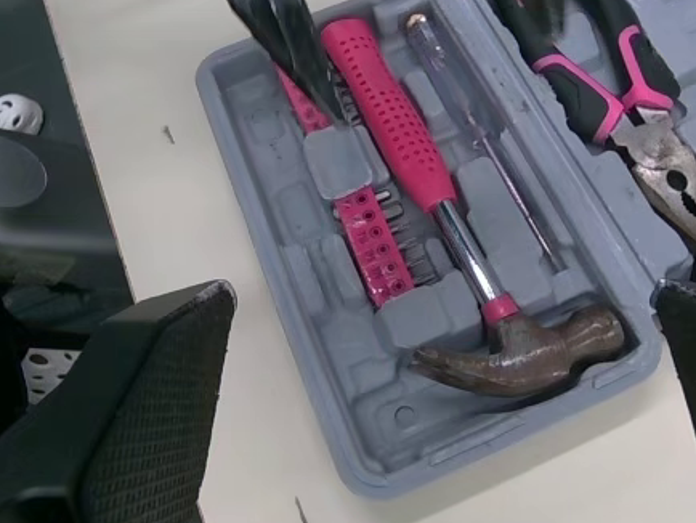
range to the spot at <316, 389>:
215 mm.
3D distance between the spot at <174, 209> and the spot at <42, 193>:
123 mm.
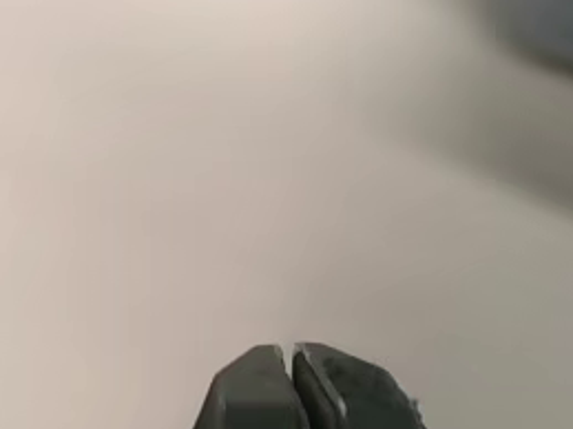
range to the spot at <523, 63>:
130 mm.
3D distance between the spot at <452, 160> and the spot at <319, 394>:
56 mm.
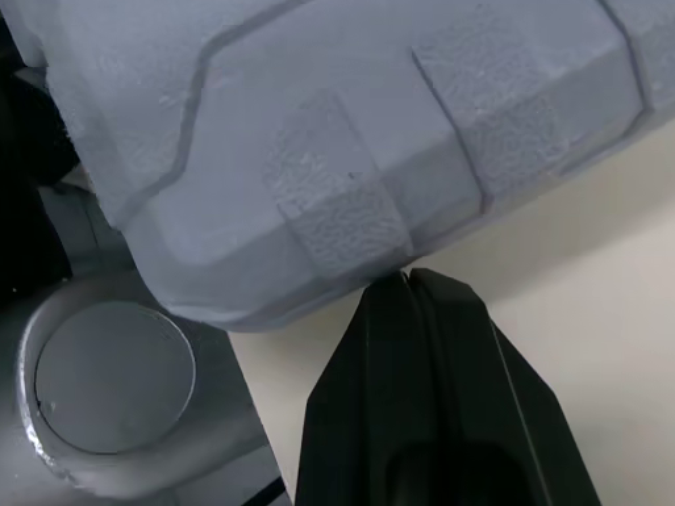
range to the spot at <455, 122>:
61 mm.
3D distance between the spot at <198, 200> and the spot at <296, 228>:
13 mm.
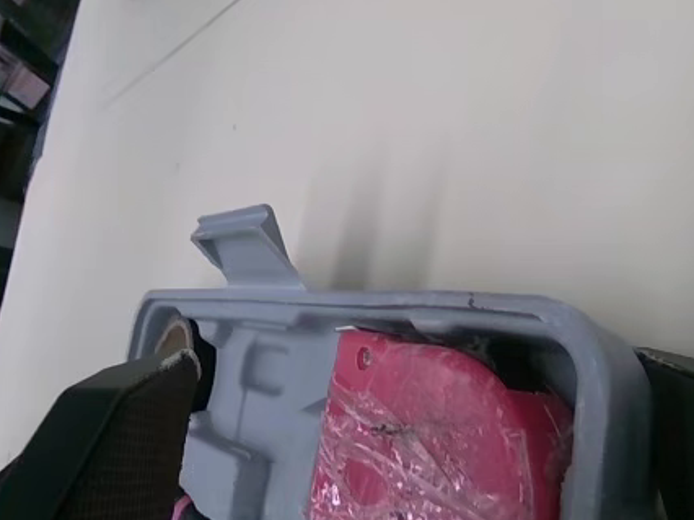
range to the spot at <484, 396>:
94 mm.
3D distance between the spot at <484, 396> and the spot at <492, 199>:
59 mm.
